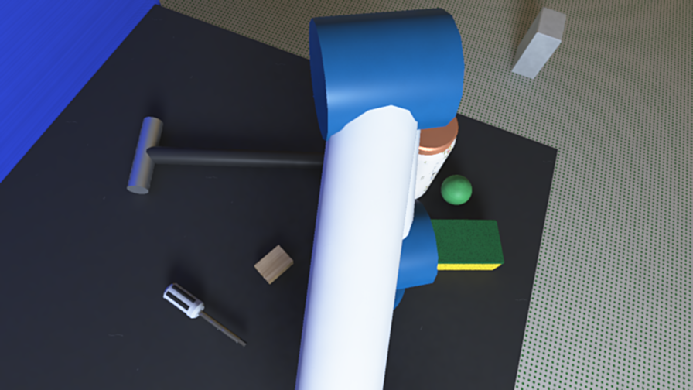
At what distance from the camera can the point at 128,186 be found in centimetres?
53.5

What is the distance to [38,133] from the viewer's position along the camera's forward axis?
575 mm

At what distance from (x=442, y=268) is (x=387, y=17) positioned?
365 millimetres

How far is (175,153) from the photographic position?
558mm

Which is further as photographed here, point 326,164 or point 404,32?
point 326,164

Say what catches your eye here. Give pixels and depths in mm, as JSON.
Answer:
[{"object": "ball", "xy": [456, 189], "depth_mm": 553}, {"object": "sponge", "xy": [467, 244], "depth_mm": 525}, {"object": "screwdriver", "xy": [195, 309], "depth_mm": 478}, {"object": "block", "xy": [274, 264], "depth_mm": 515}]

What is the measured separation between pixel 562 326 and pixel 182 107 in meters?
1.362

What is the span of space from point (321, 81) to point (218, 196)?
1.142 feet

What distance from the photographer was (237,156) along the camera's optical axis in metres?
0.564

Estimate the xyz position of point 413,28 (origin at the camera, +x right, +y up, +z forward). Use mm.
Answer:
(43, 108, 259)

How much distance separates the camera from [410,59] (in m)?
0.254

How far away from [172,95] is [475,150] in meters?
0.485

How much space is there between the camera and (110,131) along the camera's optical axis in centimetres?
59.2

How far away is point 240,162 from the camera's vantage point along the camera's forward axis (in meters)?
0.567

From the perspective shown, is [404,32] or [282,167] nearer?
[404,32]

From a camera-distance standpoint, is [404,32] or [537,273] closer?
[404,32]

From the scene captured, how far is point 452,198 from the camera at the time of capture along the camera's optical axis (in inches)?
22.01

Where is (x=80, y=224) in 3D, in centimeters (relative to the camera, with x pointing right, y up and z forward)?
(-35.4, -3.9, 53.2)
